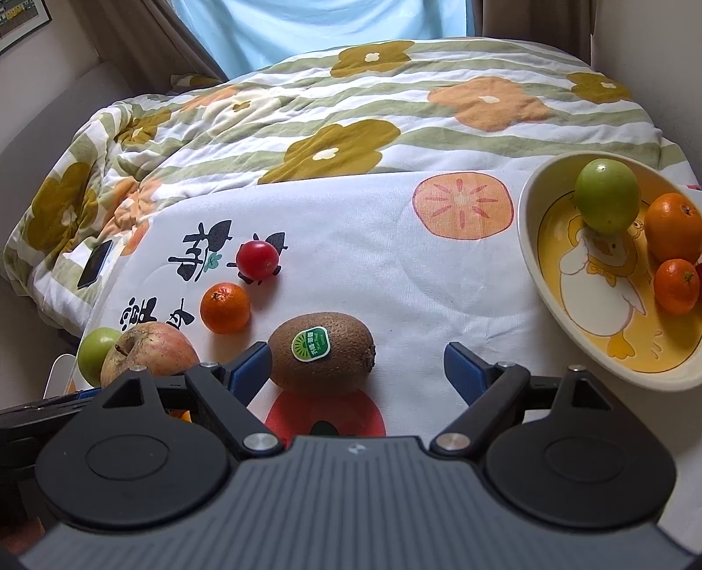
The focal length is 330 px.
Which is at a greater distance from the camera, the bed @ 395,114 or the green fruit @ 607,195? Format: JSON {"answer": "bed"}
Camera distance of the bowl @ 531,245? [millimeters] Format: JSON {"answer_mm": 175}
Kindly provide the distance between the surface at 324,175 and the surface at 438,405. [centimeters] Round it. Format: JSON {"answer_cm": 49}
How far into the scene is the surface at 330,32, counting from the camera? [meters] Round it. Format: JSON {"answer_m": 1.15}
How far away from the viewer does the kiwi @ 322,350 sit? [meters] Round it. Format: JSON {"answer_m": 0.16}
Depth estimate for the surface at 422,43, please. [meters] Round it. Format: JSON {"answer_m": 0.87}
